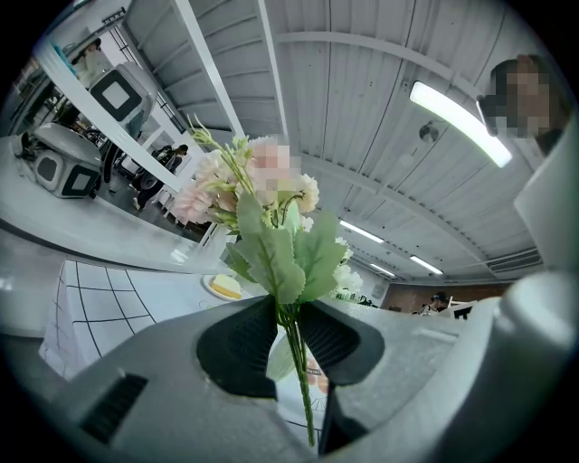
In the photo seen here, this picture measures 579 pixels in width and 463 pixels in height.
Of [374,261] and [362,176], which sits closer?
[362,176]

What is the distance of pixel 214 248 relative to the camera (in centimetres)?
161.4

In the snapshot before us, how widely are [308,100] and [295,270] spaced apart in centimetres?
228.0

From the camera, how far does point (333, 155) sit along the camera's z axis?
86.28 inches

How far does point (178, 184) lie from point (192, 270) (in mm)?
583

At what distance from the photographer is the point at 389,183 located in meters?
1.979

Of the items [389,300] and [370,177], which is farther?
[389,300]

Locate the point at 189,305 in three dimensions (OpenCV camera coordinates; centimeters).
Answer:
(-24.7, 19.4, 26.8)

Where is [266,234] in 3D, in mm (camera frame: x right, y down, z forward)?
(-14, 5, 85)

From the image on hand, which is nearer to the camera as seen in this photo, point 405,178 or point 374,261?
point 405,178

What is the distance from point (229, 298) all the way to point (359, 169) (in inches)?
101.05

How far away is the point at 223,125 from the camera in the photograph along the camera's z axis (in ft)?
2.105

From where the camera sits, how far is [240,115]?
1012mm

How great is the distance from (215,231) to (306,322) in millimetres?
1785

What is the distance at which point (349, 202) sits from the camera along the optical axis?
3.070 m

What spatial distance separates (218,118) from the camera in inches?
23.49

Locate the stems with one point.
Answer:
[294, 344]

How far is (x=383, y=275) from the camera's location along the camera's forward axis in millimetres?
4354
